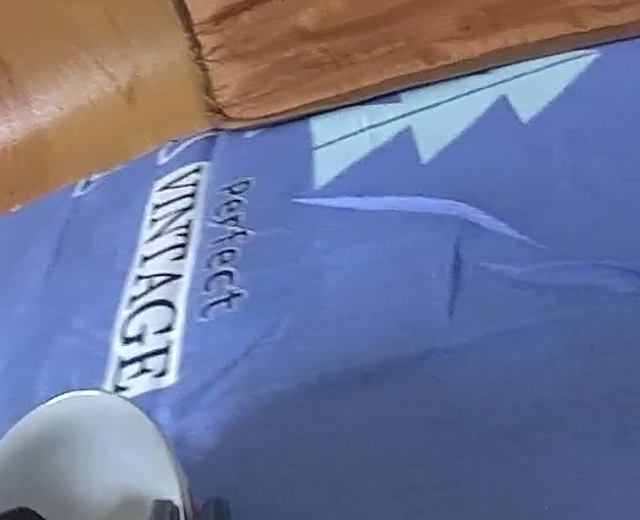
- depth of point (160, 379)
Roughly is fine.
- 26cm
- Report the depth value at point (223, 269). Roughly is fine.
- 29cm
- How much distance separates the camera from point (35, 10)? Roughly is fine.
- 43cm
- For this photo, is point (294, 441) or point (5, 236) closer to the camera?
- Point (294, 441)
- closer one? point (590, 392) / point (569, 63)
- Point (590, 392)
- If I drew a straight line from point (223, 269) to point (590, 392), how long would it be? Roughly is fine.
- 17cm
